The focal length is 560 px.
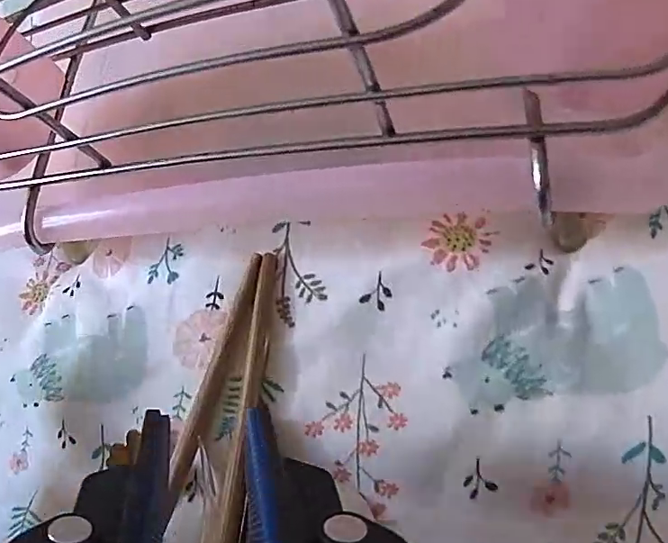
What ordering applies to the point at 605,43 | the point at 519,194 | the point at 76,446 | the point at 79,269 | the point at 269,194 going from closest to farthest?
1. the point at 605,43
2. the point at 519,194
3. the point at 269,194
4. the point at 76,446
5. the point at 79,269

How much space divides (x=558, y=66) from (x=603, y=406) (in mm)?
88

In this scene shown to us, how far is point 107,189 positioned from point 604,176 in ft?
0.502

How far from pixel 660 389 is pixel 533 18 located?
0.101m

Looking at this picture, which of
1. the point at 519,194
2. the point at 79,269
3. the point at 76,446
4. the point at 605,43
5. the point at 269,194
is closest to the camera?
the point at 605,43

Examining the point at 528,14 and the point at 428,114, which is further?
the point at 428,114

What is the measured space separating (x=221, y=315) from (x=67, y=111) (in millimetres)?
100

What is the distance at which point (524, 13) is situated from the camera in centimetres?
10.6

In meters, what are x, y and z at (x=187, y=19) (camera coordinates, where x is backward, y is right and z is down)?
(-0.185, -0.050, -0.094)

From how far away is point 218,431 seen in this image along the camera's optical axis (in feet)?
0.542

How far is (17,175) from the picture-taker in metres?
0.187

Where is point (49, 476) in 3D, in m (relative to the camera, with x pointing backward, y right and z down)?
(-0.179, -0.104, 0.079)

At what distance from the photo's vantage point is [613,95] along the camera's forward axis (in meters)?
0.119

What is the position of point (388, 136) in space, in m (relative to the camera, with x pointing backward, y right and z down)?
(-0.143, 0.015, -0.035)

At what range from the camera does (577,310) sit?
0.151 meters

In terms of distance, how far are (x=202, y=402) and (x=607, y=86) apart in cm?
14.5

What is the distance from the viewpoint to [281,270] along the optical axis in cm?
18.2

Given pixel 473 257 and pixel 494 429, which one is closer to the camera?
pixel 494 429

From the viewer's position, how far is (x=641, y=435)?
13.1 cm

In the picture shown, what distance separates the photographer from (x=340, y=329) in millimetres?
169

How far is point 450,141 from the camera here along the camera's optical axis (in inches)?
5.56

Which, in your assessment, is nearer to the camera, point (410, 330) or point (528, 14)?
point (528, 14)

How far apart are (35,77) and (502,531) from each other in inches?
8.60
